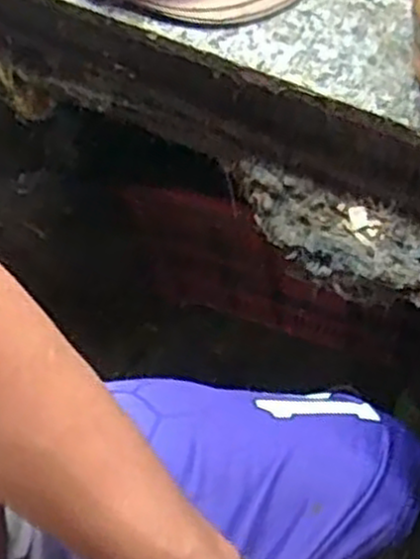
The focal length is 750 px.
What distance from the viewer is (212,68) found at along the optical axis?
516mm

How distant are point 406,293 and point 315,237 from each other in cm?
7.6

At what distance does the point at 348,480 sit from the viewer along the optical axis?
51.3 cm

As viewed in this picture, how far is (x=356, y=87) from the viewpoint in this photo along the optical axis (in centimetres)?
46.4

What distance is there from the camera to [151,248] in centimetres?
103.2

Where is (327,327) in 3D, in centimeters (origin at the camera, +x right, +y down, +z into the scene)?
(16.3, 6.6, 102.5)

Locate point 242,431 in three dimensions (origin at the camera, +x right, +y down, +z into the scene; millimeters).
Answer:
(24, 105, 524)

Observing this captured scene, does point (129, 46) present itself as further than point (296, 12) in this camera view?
Yes

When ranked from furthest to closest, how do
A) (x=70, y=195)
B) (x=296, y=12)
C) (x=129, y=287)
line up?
(x=129, y=287), (x=70, y=195), (x=296, y=12)

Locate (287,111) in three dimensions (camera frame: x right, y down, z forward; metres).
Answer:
(0.053, -0.113, 0.498)

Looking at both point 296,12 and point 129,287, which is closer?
point 296,12

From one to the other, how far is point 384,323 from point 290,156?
0.416 meters

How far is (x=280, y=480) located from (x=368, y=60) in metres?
0.283

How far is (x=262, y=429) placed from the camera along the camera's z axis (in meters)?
0.524

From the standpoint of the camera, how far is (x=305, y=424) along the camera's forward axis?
524mm

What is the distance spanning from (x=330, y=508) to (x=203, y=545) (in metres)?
0.123

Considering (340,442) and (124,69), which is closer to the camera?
(340,442)

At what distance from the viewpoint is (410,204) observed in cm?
48.7

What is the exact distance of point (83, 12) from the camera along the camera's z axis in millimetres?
557

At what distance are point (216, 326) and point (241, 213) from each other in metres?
0.291

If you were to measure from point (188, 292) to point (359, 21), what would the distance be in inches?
24.92

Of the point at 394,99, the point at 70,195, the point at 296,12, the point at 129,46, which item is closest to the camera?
the point at 394,99

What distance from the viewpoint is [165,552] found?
0.398 m
